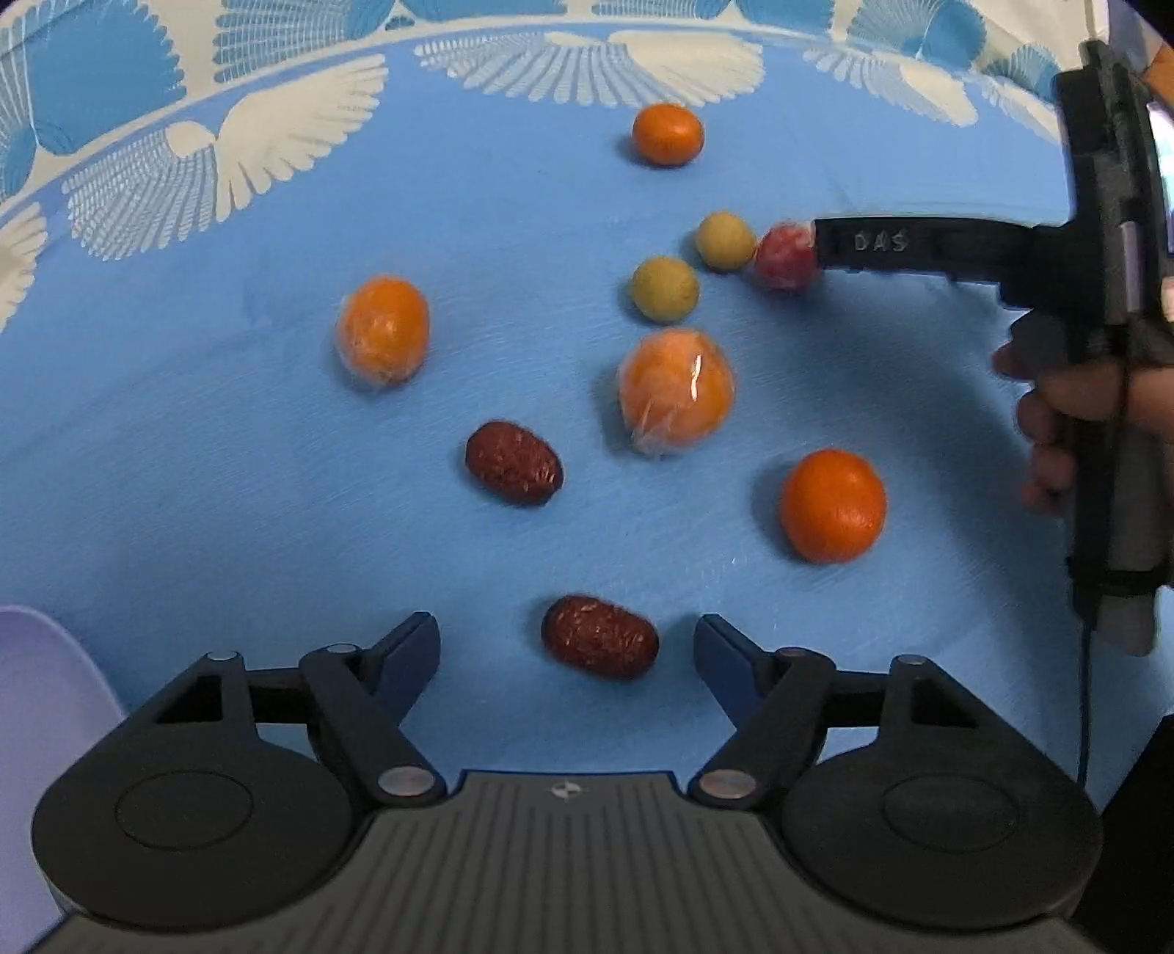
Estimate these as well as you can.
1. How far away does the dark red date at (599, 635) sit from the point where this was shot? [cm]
about 14.7 cm
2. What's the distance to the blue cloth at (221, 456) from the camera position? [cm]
about 18.2 cm
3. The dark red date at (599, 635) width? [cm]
about 2.1 cm
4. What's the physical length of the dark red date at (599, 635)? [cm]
about 3.4 cm
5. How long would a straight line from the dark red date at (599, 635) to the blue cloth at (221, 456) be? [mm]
about 158 mm
